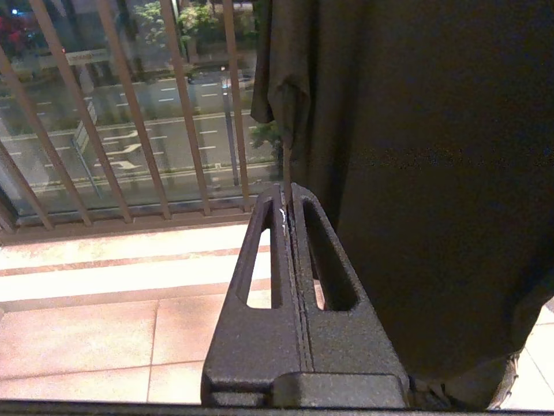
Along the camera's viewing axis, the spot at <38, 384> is 108.4 cm out.
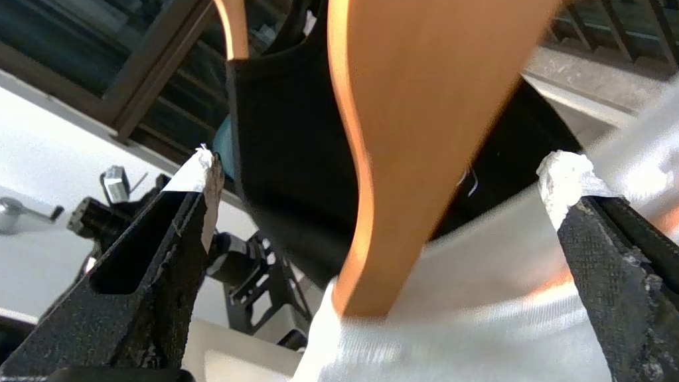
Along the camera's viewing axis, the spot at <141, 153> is 163.8 cm out.
